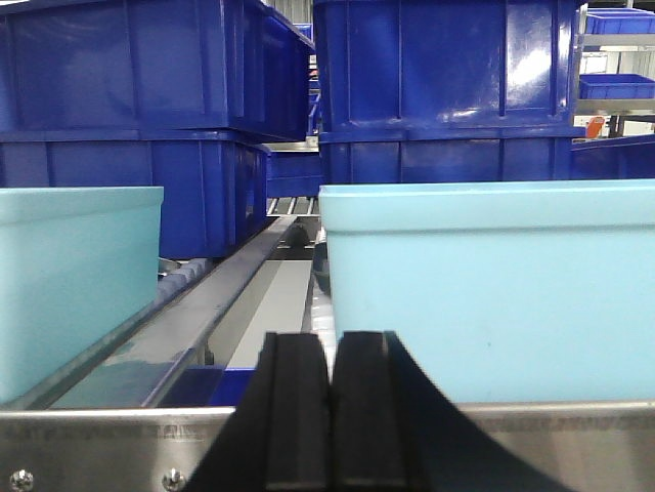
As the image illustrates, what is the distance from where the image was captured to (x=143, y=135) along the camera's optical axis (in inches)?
24.71

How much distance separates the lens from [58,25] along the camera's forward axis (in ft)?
2.101

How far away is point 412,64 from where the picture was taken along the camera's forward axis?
2.164 feet

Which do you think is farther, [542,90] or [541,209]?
[542,90]

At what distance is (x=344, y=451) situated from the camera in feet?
0.257

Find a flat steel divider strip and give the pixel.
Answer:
(194, 297)

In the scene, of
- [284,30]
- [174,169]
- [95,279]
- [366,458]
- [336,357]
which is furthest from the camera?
[284,30]

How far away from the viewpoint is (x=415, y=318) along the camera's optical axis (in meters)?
0.267

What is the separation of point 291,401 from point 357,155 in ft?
1.992

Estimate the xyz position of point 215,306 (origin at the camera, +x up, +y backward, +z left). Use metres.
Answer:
(-0.065, -0.431, 0.093)

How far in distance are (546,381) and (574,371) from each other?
0.052 ft

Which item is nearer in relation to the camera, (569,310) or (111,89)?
(569,310)

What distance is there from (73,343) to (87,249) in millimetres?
62

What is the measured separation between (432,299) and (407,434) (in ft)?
0.628

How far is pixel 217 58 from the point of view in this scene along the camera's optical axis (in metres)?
0.608

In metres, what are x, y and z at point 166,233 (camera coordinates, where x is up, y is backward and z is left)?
(-0.004, -0.636, 0.199)

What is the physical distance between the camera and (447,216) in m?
0.255

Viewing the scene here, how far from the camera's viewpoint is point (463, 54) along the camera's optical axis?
65.2 centimetres
